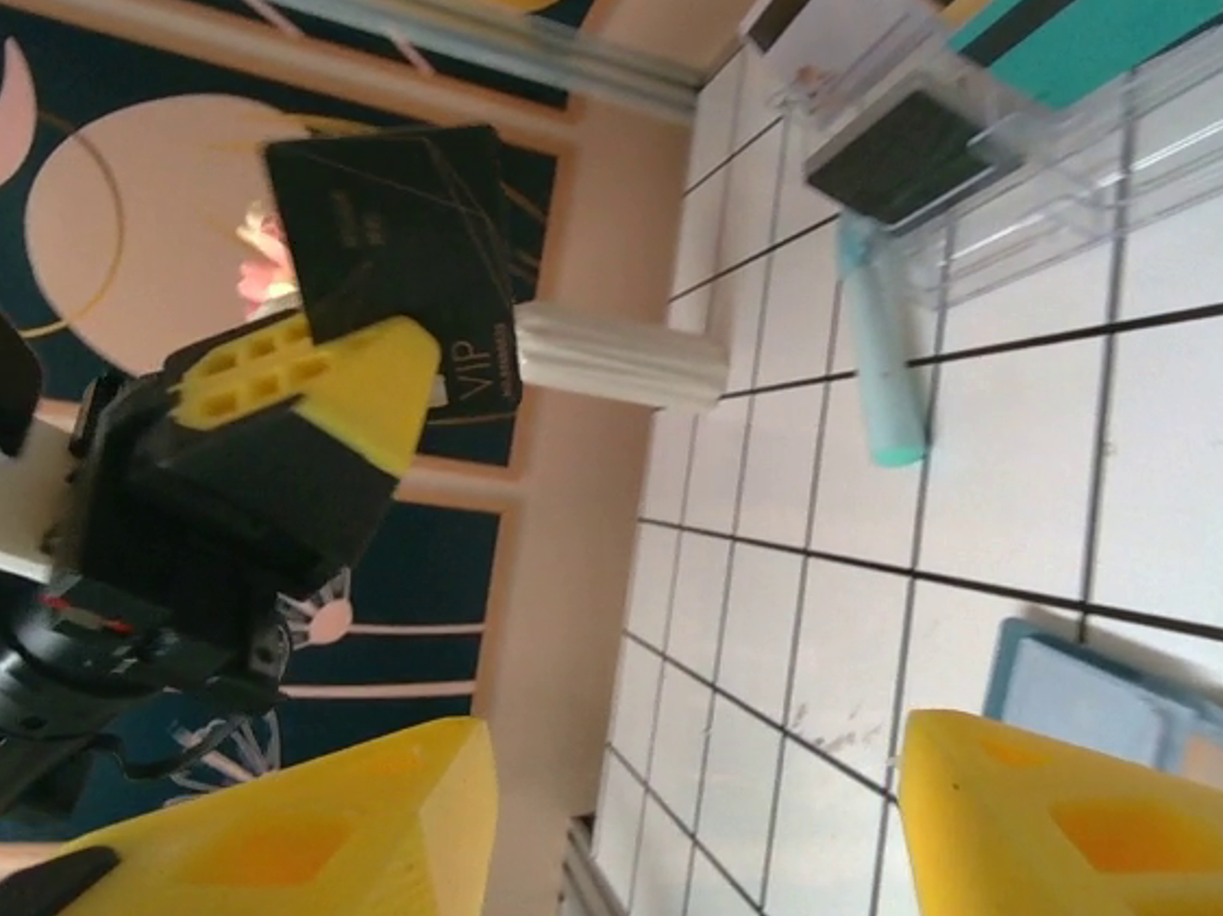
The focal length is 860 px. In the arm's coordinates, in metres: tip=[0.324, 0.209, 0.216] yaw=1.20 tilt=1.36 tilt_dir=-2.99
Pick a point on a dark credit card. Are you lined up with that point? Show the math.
Dark credit card: at (390, 214)
Where the gripper would land if lowered vertically: right of the picture
Offset right in the picture ≈ -0.076 m
Offset up in the picture ≈ 0.139 m
Picture right, in the arm's axes = (cos(yaw), sin(yaw)) = (cos(1.20), sin(1.20)) = (0.362, 0.932)
Picture up, in the arm's axes = (-sin(yaw), cos(yaw)) = (-0.932, 0.362)
Move = offset right × picture right + offset up × picture up = -0.076 × (0.362, 0.932) + 0.139 × (-0.932, 0.362) = (-0.157, -0.021) m
New position = tip + move = (0.324, 0.209) + (-0.157, -0.021) = (0.167, 0.188) m
Distance to move = √((-0.157)² + (-0.021)²) = 0.158 m
Lined up (within 0.02 m)? 0.158 ≥ 0.02, so no
